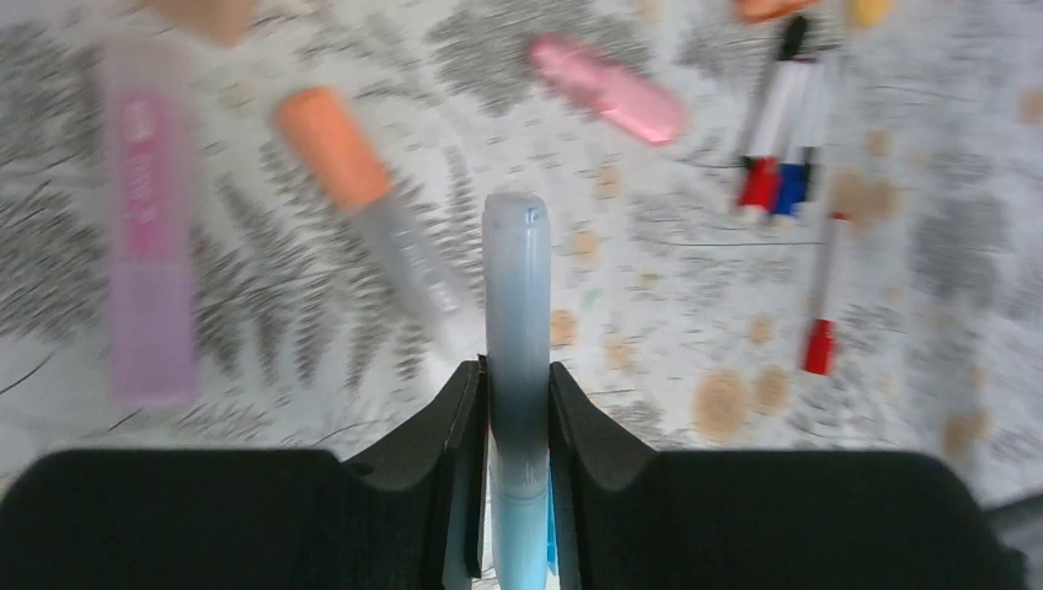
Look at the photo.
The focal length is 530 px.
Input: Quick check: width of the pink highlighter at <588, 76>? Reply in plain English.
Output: That'd be about 2.5 cm.
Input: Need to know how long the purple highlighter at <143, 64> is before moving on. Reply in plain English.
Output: I make the purple highlighter at <143, 64> about 12.3 cm.
